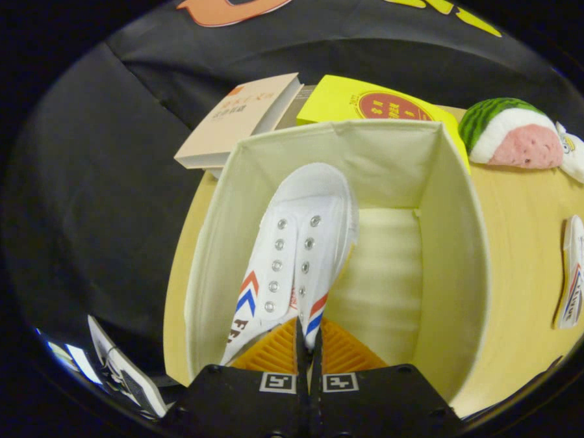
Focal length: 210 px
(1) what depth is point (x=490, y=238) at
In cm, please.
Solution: About 19.4 centimeters.
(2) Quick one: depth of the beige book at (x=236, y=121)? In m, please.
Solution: Maybe 0.302 meters.
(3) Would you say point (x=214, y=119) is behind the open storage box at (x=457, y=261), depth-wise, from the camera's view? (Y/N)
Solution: Y.
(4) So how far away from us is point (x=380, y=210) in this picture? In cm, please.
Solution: 26.2 centimeters from the camera.
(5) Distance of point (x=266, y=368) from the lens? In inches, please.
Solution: It's 2.9 inches away.
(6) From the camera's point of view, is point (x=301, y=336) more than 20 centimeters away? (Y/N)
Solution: N.
